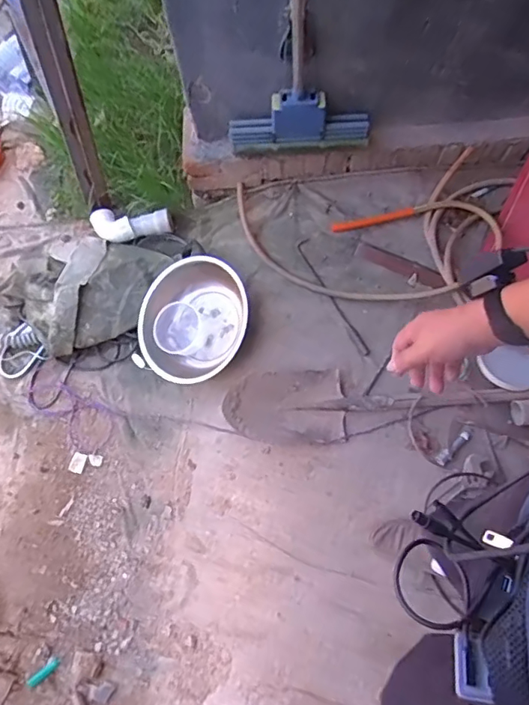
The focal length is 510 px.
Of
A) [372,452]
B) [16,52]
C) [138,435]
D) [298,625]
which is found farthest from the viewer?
[16,52]

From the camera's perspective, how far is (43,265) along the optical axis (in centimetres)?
162.6

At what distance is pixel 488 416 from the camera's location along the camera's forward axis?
1277mm

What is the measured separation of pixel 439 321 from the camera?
561 mm

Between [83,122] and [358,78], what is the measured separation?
77.0 centimetres

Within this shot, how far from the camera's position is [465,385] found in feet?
4.208

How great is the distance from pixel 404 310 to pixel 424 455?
38.4cm

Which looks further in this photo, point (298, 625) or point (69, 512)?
point (69, 512)

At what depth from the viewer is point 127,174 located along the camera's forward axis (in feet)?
5.199

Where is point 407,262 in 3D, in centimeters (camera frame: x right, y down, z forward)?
(40.1, -25.2, 142.7)

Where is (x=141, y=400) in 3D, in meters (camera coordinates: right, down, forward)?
(-0.359, 0.142, 1.497)

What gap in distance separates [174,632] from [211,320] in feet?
2.690

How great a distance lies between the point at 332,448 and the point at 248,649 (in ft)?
1.653

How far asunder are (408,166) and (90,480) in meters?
1.268

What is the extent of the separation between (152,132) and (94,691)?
162.4cm

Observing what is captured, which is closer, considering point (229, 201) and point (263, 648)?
point (263, 648)

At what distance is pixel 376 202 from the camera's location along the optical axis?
1.497 m

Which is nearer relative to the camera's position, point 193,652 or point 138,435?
point 193,652

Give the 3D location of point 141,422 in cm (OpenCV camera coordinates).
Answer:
(-35.7, 20.3, 147.9)

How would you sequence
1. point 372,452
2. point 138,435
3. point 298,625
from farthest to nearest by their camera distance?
point 138,435, point 372,452, point 298,625

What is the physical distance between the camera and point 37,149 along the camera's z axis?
1788 mm

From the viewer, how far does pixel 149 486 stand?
55.89 inches

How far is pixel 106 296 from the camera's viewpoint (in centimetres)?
155.0
